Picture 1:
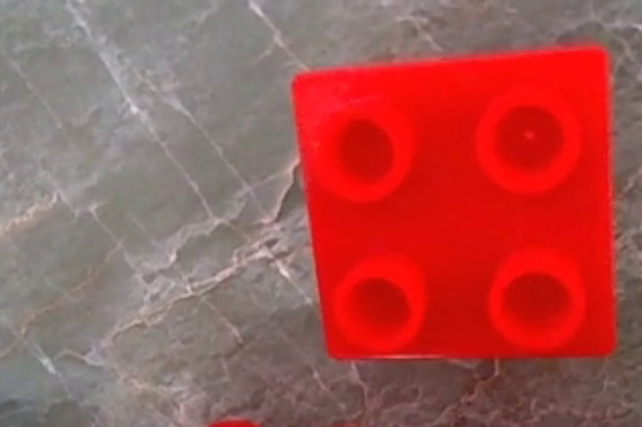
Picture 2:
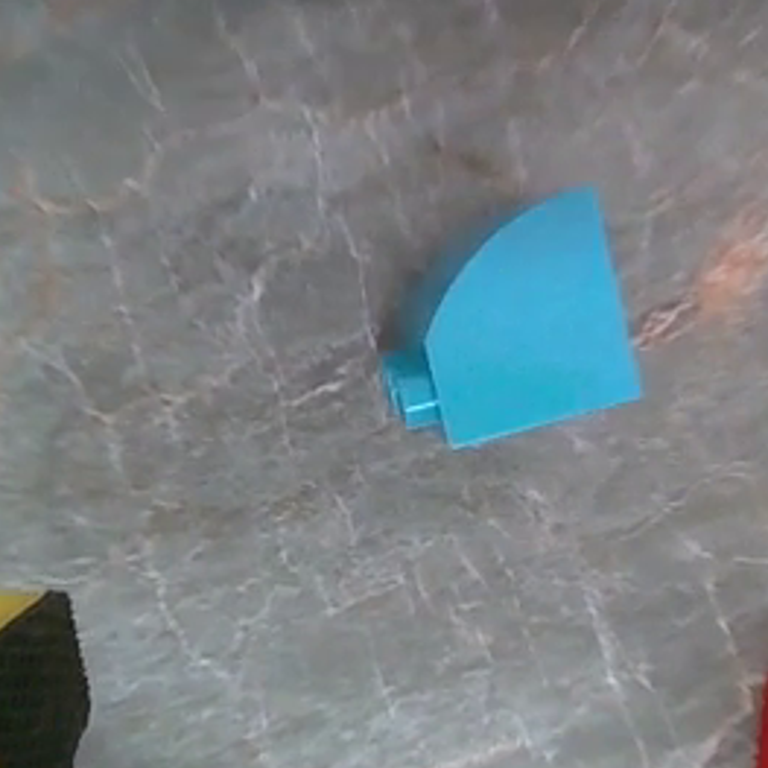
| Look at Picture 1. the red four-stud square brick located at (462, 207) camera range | 8.1 centimetres. |
